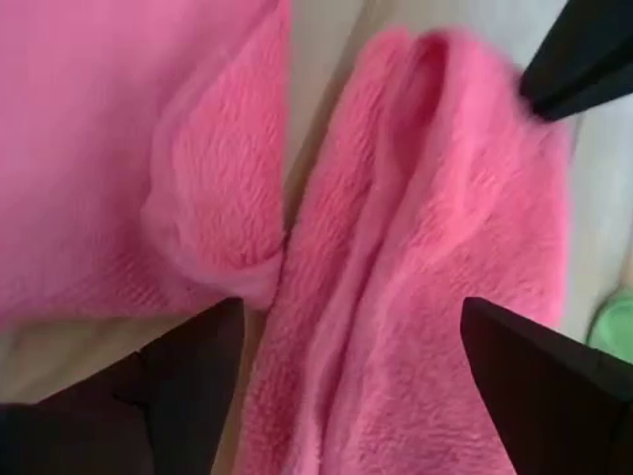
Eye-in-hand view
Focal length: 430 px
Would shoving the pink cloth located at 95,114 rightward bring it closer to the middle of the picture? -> yes
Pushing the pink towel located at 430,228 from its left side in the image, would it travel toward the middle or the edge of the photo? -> the edge
